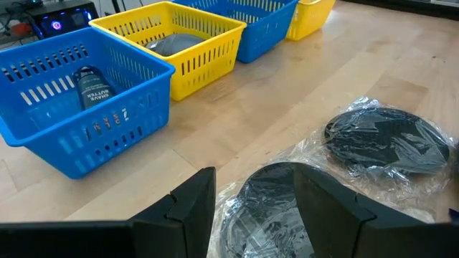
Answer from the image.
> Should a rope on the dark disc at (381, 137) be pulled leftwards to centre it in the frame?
Yes.
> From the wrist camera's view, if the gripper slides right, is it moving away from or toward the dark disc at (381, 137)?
Toward.
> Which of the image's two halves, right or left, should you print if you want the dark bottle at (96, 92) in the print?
Left.
